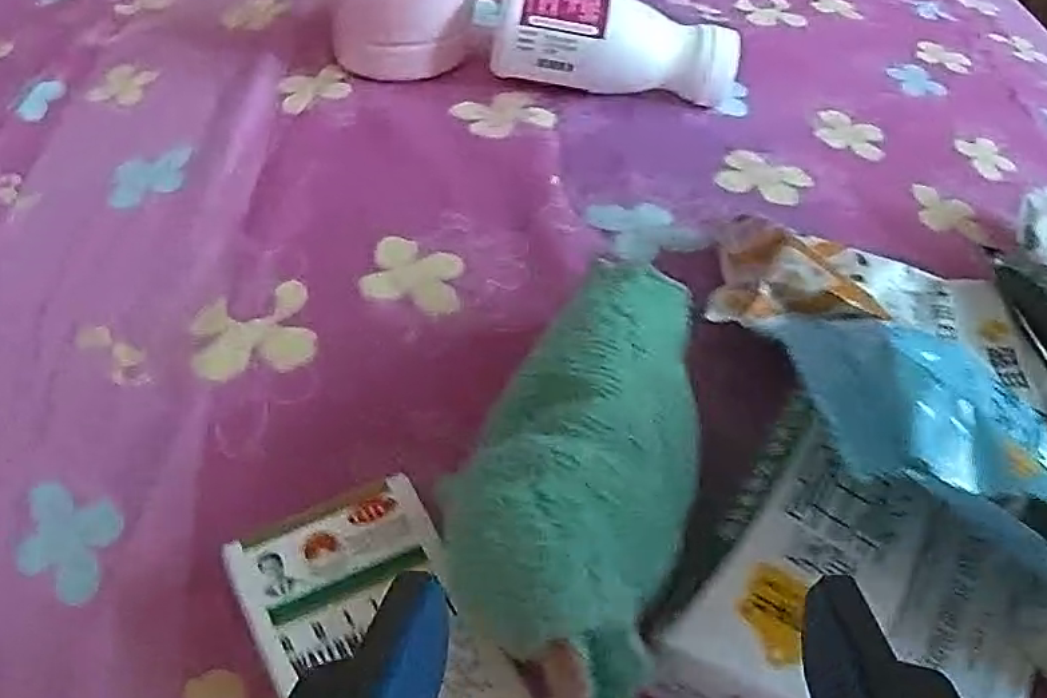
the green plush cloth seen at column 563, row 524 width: 5 cm
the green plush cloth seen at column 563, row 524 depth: 17 cm
